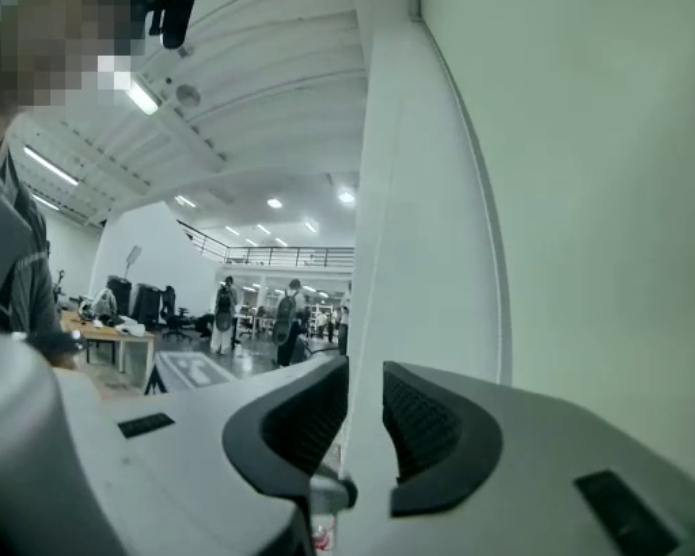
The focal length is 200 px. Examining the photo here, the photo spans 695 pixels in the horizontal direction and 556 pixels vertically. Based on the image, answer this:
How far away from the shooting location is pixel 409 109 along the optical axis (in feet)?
1.132

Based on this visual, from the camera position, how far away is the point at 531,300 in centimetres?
22.2

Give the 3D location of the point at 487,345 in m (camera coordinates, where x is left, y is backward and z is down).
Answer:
(-0.191, -0.240, 0.097)

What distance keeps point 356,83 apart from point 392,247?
59.50 inches

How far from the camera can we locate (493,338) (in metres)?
0.241

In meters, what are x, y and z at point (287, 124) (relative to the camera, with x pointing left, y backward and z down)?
(0.549, -1.475, -1.310)

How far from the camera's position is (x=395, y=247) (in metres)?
0.294

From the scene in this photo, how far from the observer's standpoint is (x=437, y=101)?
1.101 feet

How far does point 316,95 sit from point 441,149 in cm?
148.0

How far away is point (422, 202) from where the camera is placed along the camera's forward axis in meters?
0.300

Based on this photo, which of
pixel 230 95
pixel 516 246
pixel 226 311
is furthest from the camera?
pixel 226 311

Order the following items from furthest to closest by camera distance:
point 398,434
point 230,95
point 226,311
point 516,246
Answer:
point 226,311 > point 230,95 > point 516,246 > point 398,434

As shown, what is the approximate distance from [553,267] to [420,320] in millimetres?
211

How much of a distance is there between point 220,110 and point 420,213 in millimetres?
2052

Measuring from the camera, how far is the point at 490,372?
0.232 metres

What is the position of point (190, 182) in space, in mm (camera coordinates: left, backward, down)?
(1911, -2021, -1103)

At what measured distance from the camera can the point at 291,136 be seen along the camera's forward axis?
5.284ft

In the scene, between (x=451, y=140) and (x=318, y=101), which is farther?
(x=318, y=101)

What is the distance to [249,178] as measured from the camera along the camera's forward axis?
6.450 feet

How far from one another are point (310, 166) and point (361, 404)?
1.902 metres

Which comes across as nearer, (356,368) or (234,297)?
(356,368)

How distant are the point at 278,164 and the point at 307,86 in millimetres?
775

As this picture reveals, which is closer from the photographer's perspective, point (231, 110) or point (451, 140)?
point (451, 140)
